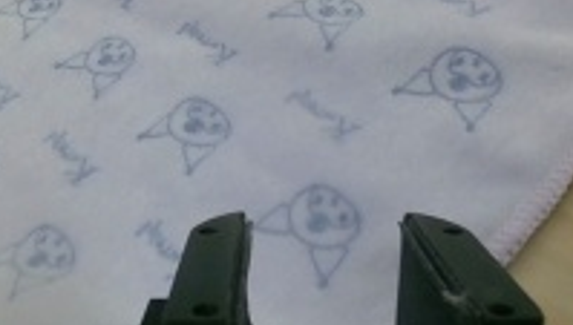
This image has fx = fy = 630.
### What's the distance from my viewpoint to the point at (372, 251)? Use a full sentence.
In camera coordinates, the point at (372, 251) has a depth of 15.3 centimetres.

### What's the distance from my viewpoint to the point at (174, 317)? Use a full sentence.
In camera coordinates, the point at (174, 317) has a depth of 7.2 centimetres.

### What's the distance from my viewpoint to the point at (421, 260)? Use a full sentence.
In camera coordinates, the point at (421, 260) has a depth of 8.9 centimetres.

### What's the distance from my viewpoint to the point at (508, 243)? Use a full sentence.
In camera coordinates, the point at (508, 243) has a depth of 14.4 centimetres.

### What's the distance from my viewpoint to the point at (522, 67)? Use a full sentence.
In camera coordinates, the point at (522, 67) has a depth of 18.2 centimetres.

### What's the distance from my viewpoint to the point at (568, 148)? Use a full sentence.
In camera coordinates, the point at (568, 148) has a depth of 16.2 centimetres.

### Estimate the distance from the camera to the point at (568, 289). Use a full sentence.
The image puts the point at (568, 289) at a depth of 14.6 centimetres.

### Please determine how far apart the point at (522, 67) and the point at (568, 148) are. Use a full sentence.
The actual distance between the point at (522, 67) and the point at (568, 148) is close to 3.1 centimetres.

